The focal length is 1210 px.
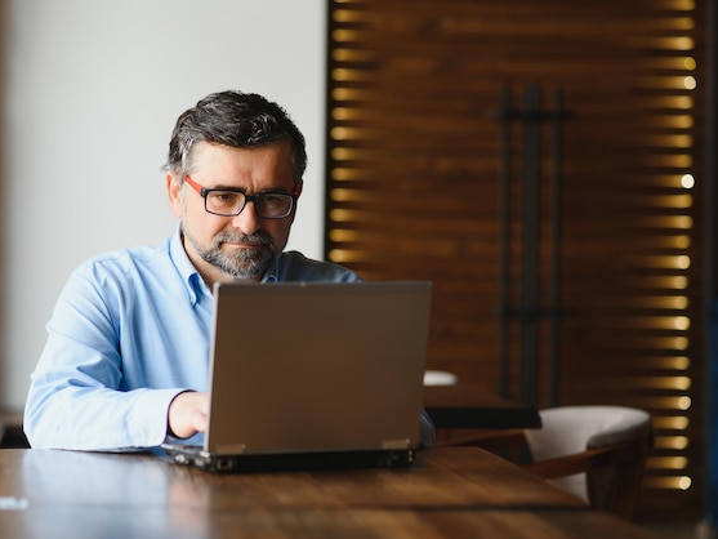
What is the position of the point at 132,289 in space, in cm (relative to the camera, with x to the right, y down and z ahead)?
(-46, 4, 247)

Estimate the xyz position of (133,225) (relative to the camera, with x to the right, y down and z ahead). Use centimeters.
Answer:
(-96, -19, 515)

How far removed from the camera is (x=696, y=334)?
556 centimetres

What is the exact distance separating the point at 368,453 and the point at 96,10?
356 centimetres

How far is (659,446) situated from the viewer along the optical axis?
18.2ft

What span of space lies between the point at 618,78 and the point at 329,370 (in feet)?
12.8

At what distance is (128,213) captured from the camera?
5154 millimetres

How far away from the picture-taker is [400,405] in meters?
2.03

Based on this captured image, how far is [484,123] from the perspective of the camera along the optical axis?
5.45m

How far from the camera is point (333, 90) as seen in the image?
17.6 ft

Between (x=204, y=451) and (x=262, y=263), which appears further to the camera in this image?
(x=262, y=263)

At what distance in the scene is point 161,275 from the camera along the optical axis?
251 centimetres

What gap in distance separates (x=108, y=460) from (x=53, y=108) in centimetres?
330

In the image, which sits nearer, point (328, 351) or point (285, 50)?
point (328, 351)

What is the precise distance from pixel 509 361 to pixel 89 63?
2275mm

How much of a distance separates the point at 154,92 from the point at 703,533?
10.1 feet

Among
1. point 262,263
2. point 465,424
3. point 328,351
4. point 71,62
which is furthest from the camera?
point 71,62

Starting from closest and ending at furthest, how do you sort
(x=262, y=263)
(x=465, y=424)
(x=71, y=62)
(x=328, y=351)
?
(x=328, y=351) → (x=262, y=263) → (x=465, y=424) → (x=71, y=62)

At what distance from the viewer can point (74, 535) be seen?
1547 mm

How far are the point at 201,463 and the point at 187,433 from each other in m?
0.07

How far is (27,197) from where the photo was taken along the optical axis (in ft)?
16.7

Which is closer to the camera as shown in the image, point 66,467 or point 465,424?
point 66,467

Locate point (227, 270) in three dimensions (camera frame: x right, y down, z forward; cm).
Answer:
(-27, 0, 244)
